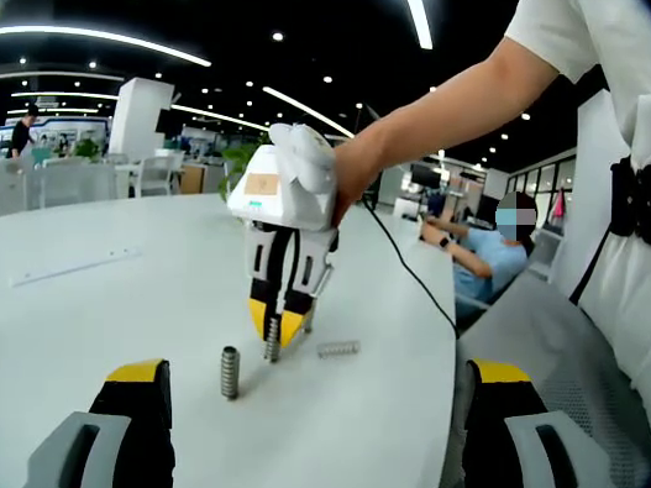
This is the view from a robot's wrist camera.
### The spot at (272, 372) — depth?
24.6 cm

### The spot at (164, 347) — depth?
23.1 cm

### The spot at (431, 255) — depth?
92.9 cm

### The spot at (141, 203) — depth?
81.8 cm

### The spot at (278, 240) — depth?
24.2 cm

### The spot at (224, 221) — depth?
78.4 cm

